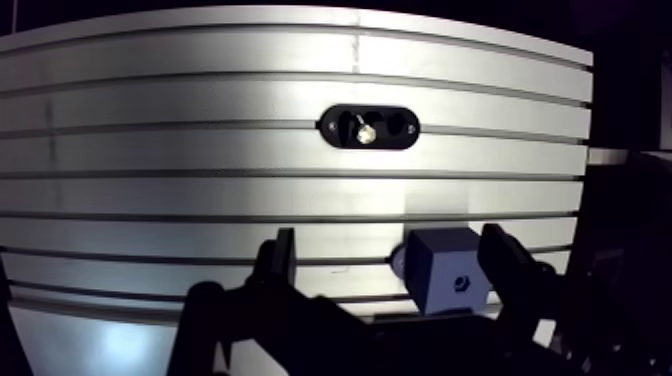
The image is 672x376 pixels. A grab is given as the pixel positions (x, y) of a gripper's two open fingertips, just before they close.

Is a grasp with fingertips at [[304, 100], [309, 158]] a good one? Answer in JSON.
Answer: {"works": false, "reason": "misses"}

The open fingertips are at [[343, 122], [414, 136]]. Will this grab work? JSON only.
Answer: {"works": false, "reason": "slips"}

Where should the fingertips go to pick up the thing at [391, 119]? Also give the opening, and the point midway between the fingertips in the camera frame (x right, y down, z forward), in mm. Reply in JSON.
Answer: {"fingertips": [[370, 158], [371, 101]], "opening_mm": 59, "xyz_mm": [50, -63, 385]}

